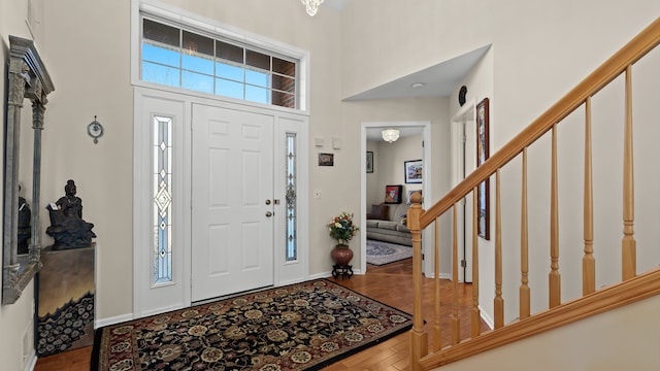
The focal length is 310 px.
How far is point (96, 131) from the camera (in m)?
2.621
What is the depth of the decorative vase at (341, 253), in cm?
401.2
